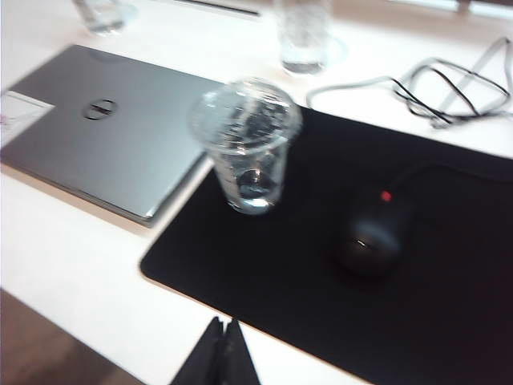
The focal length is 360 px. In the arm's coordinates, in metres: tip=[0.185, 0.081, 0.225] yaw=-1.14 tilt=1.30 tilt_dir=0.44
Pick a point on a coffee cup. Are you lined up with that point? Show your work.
Coffee cup: pixel (244, 145)
Going straight down, the gripper lands: below the image
Gap right in the image ≈ -0.012 m
Gap up in the image ≈ 0.188 m
Image right, in the arm's axes = (cos(yaw), sin(yaw)) = (cos(-1.14), sin(-1.14)) = (0.418, -0.909)
Image up, in the arm's axes = (-sin(yaw), cos(yaw)) = (0.909, 0.418)
Move = gap right · image right + gap up · image up = -0.012 · (0.418, -0.909) + 0.188 · (0.909, 0.418) = (0.166, 0.089) m
New position = tip + move = (0.185, 0.081) + (0.166, 0.089) = (0.351, 0.170) m
Distance to move = √(0.166² + 0.089²) = 0.188 m
Lined up (within 0.02 m)? 0.188 ≥ 0.02, so no
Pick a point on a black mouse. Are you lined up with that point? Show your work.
Black mouse: pixel (372, 236)
Going straight down, the gripper lands: below the image
Gap right in the image ≈ 0.100 m
Gap up in the image ≈ 0.155 m
Image right, in the arm's axes = (cos(yaw), sin(yaw)) = (cos(-1.14), sin(-1.14)) = (0.418, -0.909)
Image up, in the arm's axes = (-sin(yaw), cos(yaw)) = (0.909, 0.418)
Move = gap right · image right + gap up · image up = 0.100 · (0.418, -0.909) + 0.155 · (0.909, 0.418) = (0.183, -0.026) m
New position = tip + move = (0.185, 0.081) + (0.183, -0.026) = (0.368, 0.055) m
Distance to move = √(0.183² + (-0.026)²) = 0.185 m
Lined up (within 0.02 m)? 0.185 ≥ 0.02, so no
